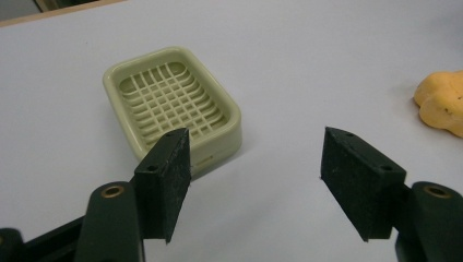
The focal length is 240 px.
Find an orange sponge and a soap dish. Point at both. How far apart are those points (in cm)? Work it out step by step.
Orange sponge: at (442, 103), depth ≈ 19.6 cm
Soap dish: at (171, 107), depth ≈ 20.6 cm
Gap in the image plane ≈ 22.8 cm
Depth gap = 20.6 - 19.6 = 1.0 cm
Distance = √(gap in the image plane² + depth gap²) = √(22.8² + 1.0²) = 22.8 cm
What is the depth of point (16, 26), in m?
0.315
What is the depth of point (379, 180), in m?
0.069
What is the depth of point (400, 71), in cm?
26.4
